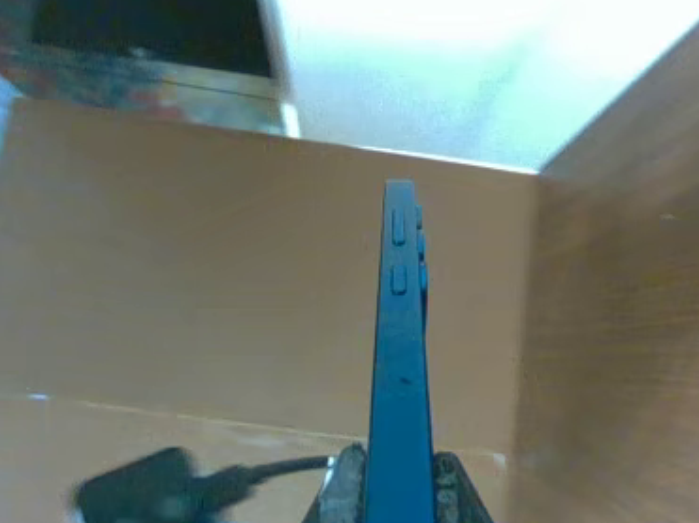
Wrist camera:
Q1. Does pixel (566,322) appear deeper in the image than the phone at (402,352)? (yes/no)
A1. Yes.

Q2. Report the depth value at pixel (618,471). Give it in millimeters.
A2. 516 mm.

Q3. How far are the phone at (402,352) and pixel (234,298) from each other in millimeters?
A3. 731 mm.

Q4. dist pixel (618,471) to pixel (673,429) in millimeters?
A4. 93 mm.

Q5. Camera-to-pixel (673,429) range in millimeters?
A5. 442 mm.

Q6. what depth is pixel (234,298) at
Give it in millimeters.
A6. 811 mm.

